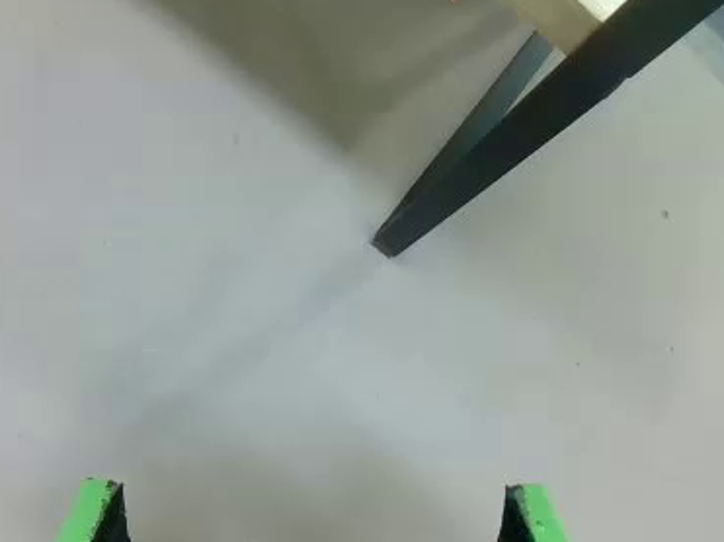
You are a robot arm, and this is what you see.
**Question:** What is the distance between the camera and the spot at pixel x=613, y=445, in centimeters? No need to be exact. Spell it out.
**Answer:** twenty-nine centimetres

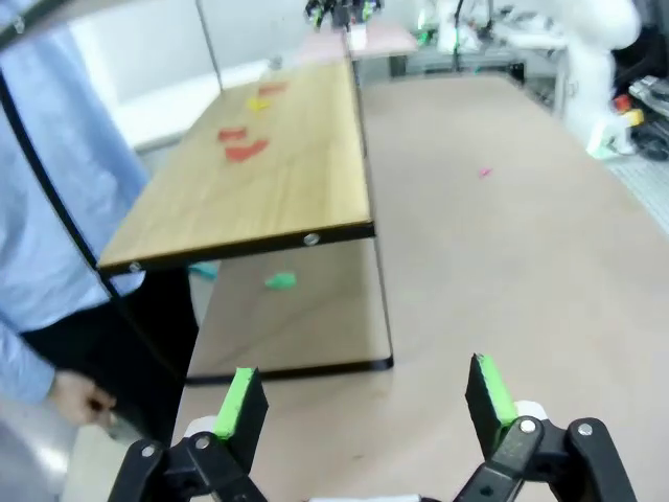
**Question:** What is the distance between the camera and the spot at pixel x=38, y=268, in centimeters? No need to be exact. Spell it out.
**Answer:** thirty-four centimetres

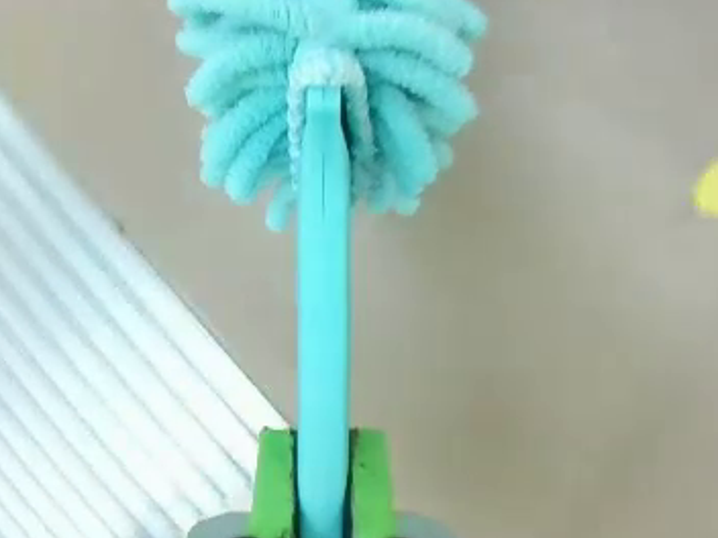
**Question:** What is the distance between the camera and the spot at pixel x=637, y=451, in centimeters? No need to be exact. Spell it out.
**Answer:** thirty-six centimetres

